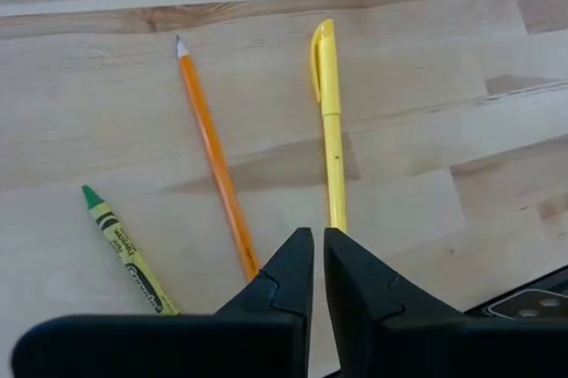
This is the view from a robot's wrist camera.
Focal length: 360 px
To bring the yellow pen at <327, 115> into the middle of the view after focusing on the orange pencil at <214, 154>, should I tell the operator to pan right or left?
right

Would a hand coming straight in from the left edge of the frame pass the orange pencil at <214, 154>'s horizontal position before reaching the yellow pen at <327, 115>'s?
yes

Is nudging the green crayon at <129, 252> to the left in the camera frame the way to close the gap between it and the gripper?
no

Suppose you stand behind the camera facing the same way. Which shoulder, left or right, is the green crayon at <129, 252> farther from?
right

